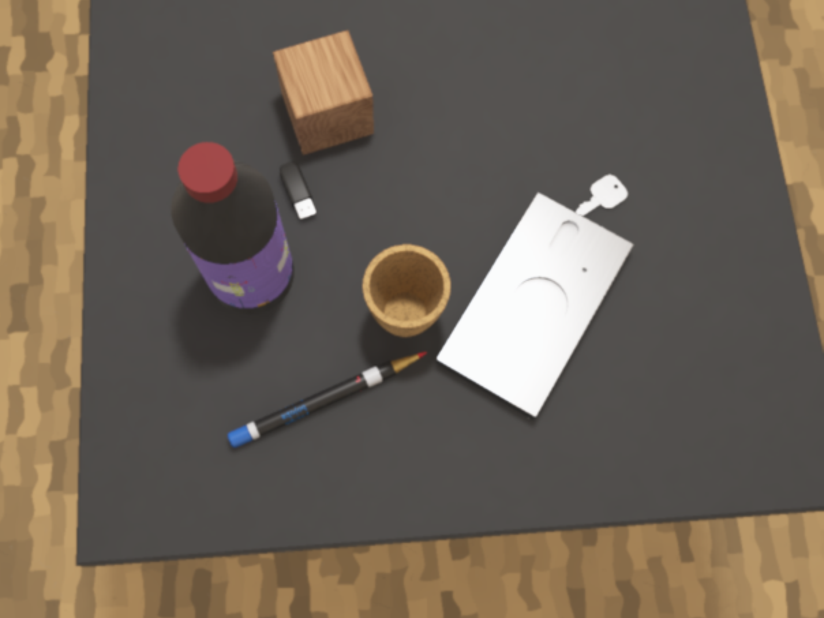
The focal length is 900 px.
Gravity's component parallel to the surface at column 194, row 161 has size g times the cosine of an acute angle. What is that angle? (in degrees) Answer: 90 degrees
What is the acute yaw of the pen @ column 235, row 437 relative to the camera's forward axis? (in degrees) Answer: 60 degrees
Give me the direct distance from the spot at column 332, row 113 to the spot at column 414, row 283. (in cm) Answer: 13.2 centimeters
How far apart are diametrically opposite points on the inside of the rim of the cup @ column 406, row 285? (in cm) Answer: 4.8 centimeters
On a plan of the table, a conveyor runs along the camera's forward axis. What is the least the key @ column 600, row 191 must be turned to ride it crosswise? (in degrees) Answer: 35 degrees
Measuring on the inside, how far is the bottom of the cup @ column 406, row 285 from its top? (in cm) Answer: 5.7 centimeters
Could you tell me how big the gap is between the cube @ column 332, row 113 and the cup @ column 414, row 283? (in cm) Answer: 11.4 centimeters
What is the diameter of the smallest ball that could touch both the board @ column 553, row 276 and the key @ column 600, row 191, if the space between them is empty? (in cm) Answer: 0.5 centimeters
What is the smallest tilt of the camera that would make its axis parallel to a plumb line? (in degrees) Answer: 18 degrees
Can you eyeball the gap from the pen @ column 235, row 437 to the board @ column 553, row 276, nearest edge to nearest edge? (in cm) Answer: 0.9 centimeters
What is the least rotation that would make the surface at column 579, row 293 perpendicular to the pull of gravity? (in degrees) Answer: 0 degrees
